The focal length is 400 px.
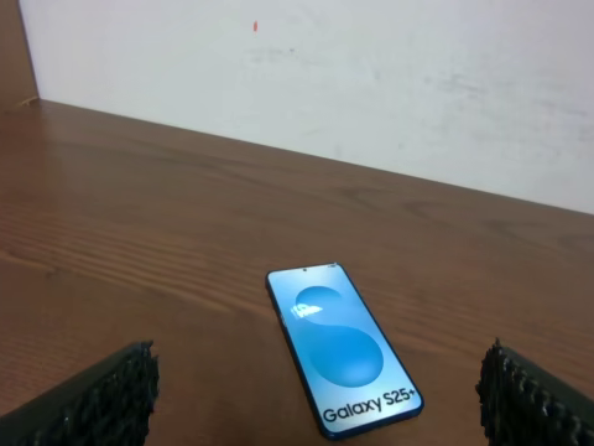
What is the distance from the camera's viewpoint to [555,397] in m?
0.065

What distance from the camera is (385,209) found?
50.8 cm

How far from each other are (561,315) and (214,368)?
32.5 centimetres

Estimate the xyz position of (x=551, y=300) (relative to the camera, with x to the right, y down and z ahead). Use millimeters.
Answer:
(257, 78, 388)

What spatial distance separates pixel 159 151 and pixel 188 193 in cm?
12.8

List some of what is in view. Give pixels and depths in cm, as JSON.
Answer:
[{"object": "pale wall", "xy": [420, 74], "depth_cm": 53.5}, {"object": "phone", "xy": [342, 349], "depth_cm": 29.9}]

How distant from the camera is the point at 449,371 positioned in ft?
0.997

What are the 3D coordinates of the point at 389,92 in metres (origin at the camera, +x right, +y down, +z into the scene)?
(0.130, -0.183, 0.555)

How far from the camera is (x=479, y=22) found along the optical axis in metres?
0.490

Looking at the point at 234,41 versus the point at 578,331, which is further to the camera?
the point at 234,41

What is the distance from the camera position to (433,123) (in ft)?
1.850

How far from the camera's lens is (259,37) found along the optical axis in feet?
1.832

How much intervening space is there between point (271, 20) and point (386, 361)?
46.1cm

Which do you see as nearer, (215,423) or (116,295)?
(215,423)

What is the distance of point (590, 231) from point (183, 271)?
53.0 cm

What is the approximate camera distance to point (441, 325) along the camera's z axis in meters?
0.344

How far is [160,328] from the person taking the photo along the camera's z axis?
12.25 inches

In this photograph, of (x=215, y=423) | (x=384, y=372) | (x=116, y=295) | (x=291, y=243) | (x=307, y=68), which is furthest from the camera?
(x=307, y=68)
